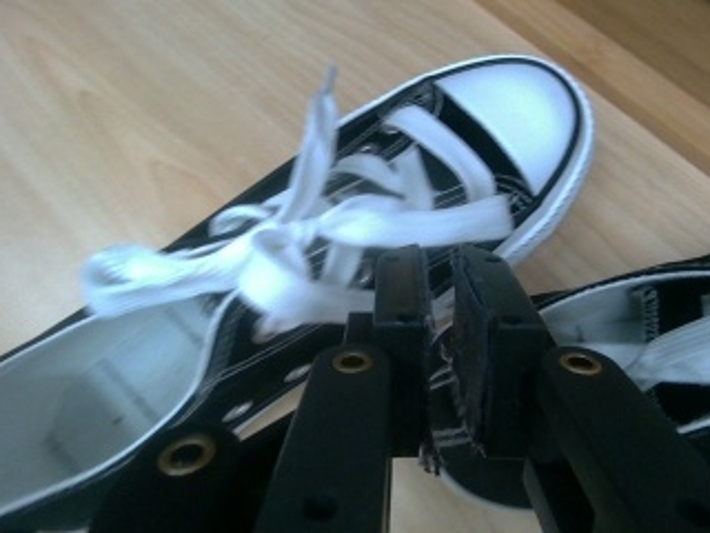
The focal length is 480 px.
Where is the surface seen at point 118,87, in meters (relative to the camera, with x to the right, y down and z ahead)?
(-0.118, -0.090, 0.251)

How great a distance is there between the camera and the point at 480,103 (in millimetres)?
176

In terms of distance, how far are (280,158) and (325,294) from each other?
12.7 centimetres

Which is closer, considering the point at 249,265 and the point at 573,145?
the point at 249,265

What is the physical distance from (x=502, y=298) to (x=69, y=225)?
215 mm

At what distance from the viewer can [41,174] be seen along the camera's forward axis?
239 mm

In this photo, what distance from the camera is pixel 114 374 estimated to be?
196mm

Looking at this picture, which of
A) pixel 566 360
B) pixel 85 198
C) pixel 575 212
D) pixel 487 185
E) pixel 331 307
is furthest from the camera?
pixel 85 198

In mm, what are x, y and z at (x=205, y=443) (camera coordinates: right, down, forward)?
(-18, 21, 60)

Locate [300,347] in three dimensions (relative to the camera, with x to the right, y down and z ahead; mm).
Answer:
(-15, 22, 135)

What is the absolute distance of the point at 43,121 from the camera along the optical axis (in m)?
0.248

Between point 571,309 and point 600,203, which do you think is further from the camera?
point 600,203

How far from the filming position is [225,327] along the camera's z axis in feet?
0.418

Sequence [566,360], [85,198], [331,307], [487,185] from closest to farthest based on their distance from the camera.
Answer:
[566,360]
[331,307]
[487,185]
[85,198]

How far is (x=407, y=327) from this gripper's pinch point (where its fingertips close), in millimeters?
35

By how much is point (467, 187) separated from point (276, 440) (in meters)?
0.112

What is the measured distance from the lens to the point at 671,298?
4.94 inches

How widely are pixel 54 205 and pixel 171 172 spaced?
0.056 m

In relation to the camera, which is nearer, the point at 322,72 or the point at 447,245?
the point at 447,245

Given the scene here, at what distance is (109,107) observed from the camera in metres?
0.247

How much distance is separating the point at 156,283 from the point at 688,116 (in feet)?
0.752

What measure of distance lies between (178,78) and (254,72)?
1.51 inches

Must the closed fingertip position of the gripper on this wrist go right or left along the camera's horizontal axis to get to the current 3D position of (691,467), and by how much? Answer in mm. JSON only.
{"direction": "right", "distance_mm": 19}

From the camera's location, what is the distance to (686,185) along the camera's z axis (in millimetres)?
205

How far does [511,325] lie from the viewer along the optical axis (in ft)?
0.247

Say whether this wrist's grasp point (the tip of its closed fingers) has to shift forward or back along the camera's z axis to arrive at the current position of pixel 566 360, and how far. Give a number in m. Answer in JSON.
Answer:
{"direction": "back", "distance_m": 0.041}

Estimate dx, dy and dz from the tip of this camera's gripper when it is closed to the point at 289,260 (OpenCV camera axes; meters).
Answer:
(-0.033, -0.008, 0.009)
